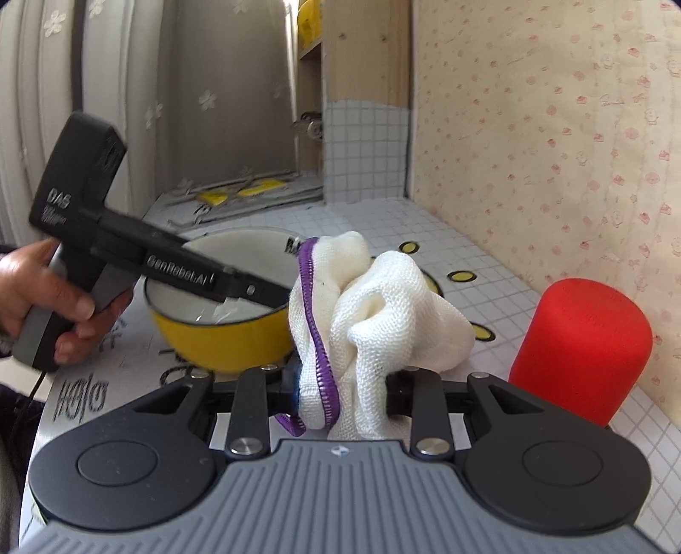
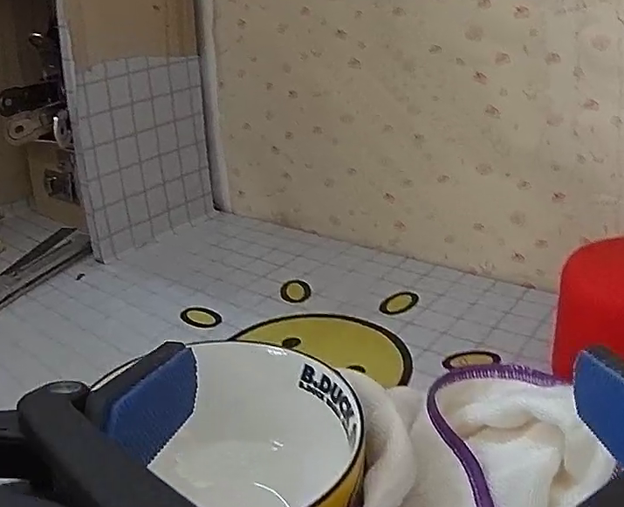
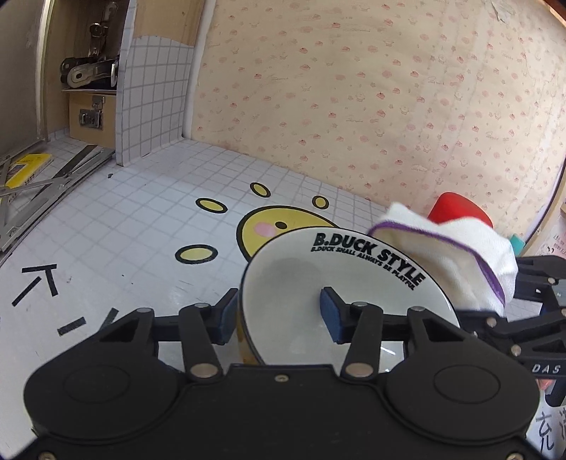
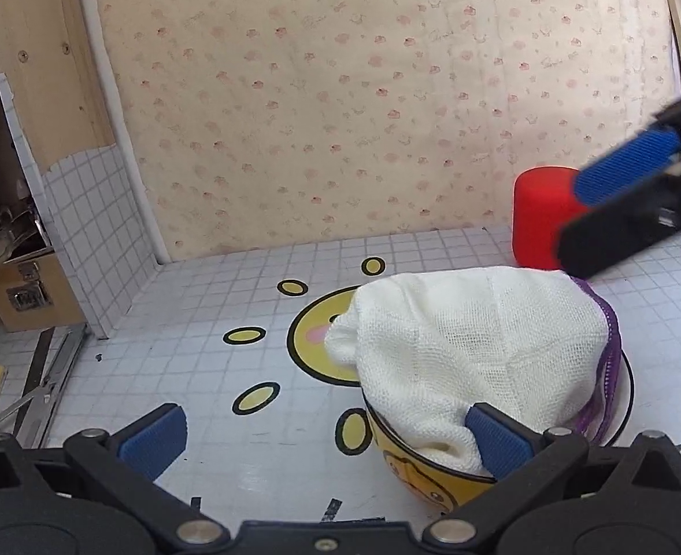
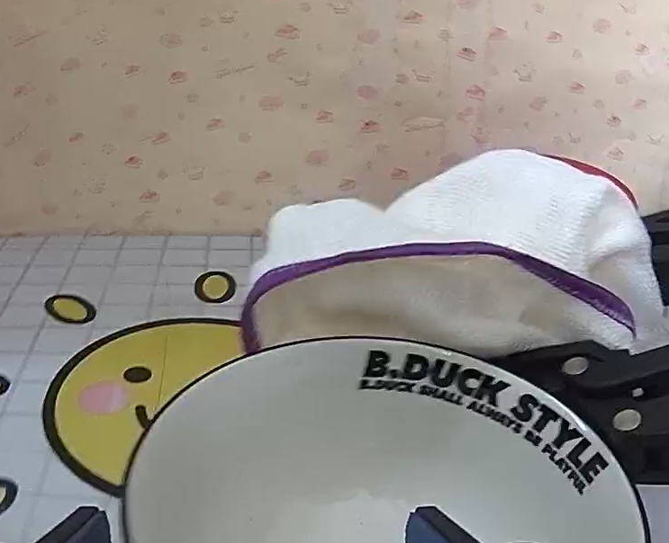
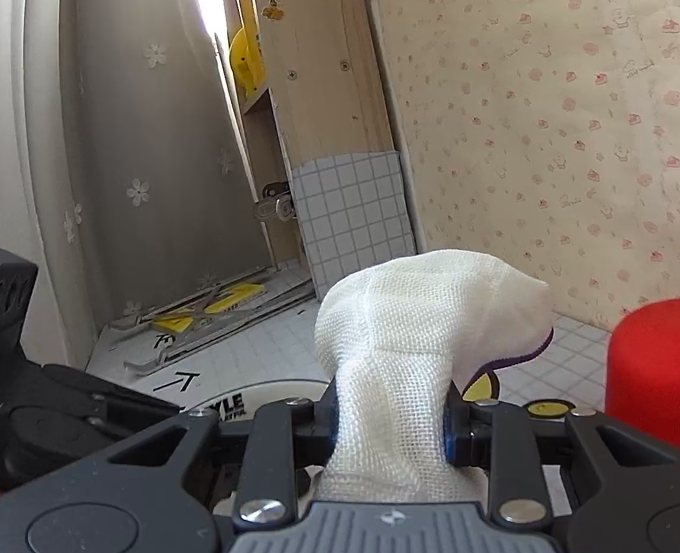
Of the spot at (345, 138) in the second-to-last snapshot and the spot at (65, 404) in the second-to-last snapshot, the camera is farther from the spot at (345, 138) in the second-to-last snapshot.
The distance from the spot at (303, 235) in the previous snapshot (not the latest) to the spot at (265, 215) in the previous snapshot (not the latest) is 223 mm.
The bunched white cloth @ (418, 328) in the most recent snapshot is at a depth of 122 mm.
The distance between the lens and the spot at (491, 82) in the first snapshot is 264 mm.
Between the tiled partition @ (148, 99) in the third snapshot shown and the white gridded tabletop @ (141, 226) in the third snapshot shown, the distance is 180 mm.
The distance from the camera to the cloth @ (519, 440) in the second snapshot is 246 mm.
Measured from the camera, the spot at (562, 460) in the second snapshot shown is 227 mm away.
